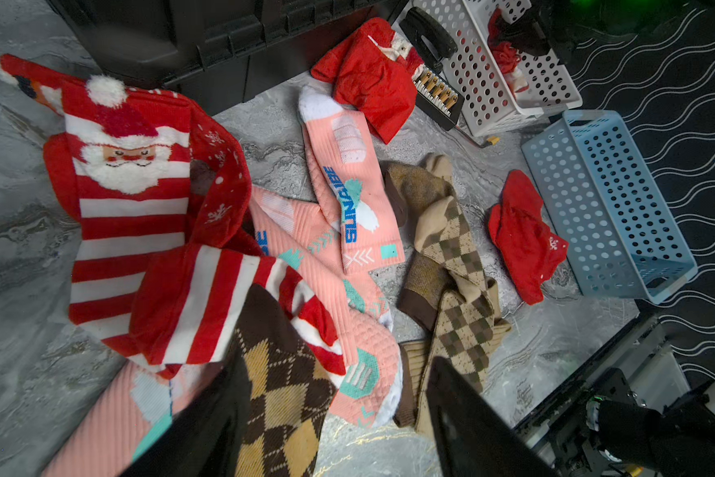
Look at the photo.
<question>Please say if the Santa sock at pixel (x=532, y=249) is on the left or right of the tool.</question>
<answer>For the Santa sock at pixel (x=532, y=249), it's right.</answer>
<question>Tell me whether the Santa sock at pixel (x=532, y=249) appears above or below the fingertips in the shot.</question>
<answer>In the shot, the Santa sock at pixel (x=532, y=249) is above the fingertips.</answer>
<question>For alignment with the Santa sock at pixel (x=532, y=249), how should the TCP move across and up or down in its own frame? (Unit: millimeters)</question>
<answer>Move the gripper 283mm right and 132mm down.</answer>
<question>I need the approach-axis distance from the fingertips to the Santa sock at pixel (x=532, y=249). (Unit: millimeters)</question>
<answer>279mm along the approach axis.</answer>
